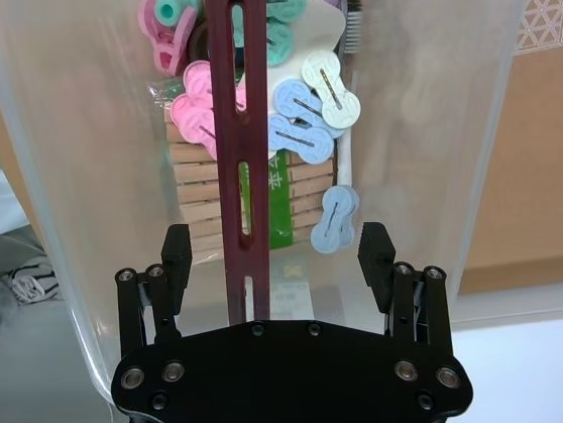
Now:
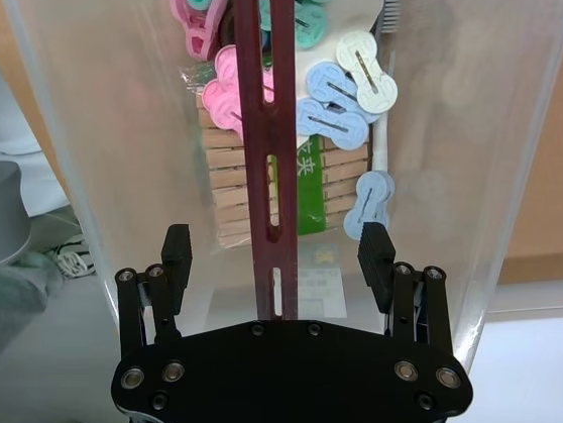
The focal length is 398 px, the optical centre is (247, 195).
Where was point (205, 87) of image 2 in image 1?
[173, 101]
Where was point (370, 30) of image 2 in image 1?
[334, 50]
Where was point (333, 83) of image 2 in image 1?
[299, 99]
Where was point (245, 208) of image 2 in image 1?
[215, 221]
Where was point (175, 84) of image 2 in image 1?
[142, 99]
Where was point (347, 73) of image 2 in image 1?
[312, 89]
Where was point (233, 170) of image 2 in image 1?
[202, 184]
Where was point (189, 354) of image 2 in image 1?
on the gripper
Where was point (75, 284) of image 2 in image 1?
[31, 310]
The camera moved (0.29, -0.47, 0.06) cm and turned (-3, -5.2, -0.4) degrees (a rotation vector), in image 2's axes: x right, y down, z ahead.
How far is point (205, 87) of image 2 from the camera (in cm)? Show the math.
Match in image 1: (173, 101)
Lens distortion: small
Without the rotation = (173, 101) rotated by (3, 5.2, 0.4) degrees = (210, 80)
Disparity in y = 80 - 87 = -7 px, too small to triangulate
Depth by eye ~ 25.8 cm
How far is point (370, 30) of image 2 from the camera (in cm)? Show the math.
Match in image 1: (334, 50)
Lens distortion: small
Without the rotation = (334, 50) rotated by (3, 5.2, 0.4) degrees = (376, 23)
Disparity in y = 23 - 30 = -7 px, too small to triangulate
Depth by eye ~ 25.1 cm
